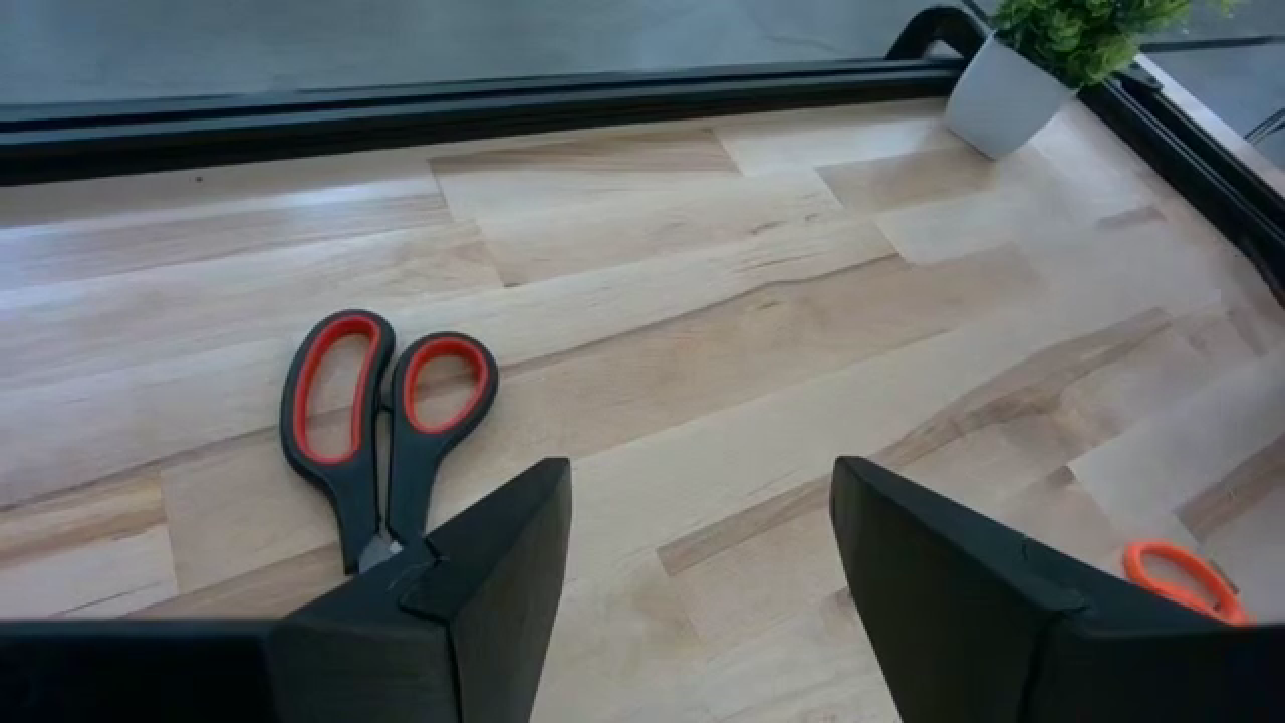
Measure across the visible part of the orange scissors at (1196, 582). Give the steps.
Real span ≈ 5.5 cm
Opposite edges: (1126, 552), (1238, 600)
Apparent span = √((1238 − 1126)² + (600 − 552)²) = 122 px
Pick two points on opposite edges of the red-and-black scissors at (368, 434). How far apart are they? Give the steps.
Real span ≈ 6.2 cm
Opposite edges: (283, 391), (436, 469)
Apparent span = √((436 − 283)² + (469 − 391)²) = 172 px
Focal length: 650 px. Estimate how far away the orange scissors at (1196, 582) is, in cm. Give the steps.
Depth = focal length × real span ÷ apparent span = 650 × 5.5 ÷ 122 = 29.3 cm
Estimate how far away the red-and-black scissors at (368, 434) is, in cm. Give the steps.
Depth = focal length × real span ÷ apparent span = 650 × 6.2 ÷ 172 = 23.4 cm
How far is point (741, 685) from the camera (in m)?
0.229
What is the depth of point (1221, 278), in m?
0.480
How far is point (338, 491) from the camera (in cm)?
21.8
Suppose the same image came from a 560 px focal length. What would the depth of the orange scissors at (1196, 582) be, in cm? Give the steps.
Depth = focal length × real span ÷ apparent span = 560 × 5.5 ÷ 122 = 25.2 cm
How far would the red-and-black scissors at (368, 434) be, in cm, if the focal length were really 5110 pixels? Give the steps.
Depth = focal length × real span ÷ apparent span = 5110 × 6.2 ÷ 172 = 184.2 cm
